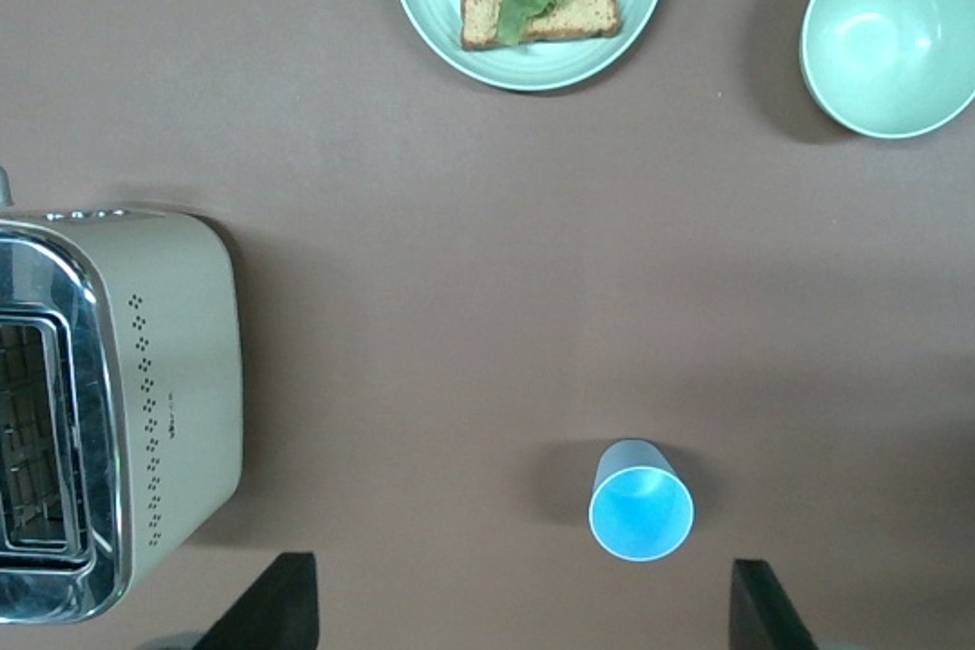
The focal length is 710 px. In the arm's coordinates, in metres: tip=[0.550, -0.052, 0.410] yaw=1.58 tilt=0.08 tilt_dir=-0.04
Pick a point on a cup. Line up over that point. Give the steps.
Cup: pixel (642, 506)
Where the gripper would land: (558, 321)
Offset right in the picture ≈ 0.066 m
Offset up in the picture ≈ -0.156 m
Picture right, in the arm's axes = (cos(yaw), sin(yaw)) = (cos(1.58), sin(1.58)) = (-0.009, 1.000)
Picture up, in the arm's axes = (-sin(yaw), cos(yaw)) = (-1.000, -0.009)
Move = offset right · picture right + offset up · picture up = 0.066 · (-0.009, 1.000) + (-0.156) · (-1.000, -0.009) = (0.155, 0.067) m
Target = tip + move = (0.550, -0.052) + (0.155, 0.067) = (0.705, 0.015) m
Distance to move = √(0.155² + 0.067²) = 0.169 m
Already lined up (within 0.02 m)? 0.169 ≥ 0.02, so no
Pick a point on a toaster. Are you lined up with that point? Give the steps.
Toaster: pixel (111, 305)
Where the gripper would land: (558, 321)
Offset right in the picture ≈ -0.256 m
Offset up in the picture ≈ 0.042 m
Picture right, in the arm's axes = (cos(yaw), sin(yaw)) = (cos(1.58), sin(1.58)) = (-0.009, 1.000)
Picture up, in the arm's axes = (-sin(yaw), cos(yaw)) = (-1.000, -0.009)
Move = offset right · picture right + offset up · picture up = -0.256 · (-0.009, 1.000) + 0.042 · (-1.000, -0.009) = (-0.040, -0.256) m
Target = tip + move = (0.550, -0.052) + (-0.040, -0.256) = (0.510, -0.308) m
Distance to move = √((-0.040)² + (-0.256)²) = 0.259 m
Lined up (within 0.02 m)? 0.259 ≥ 0.02, so no
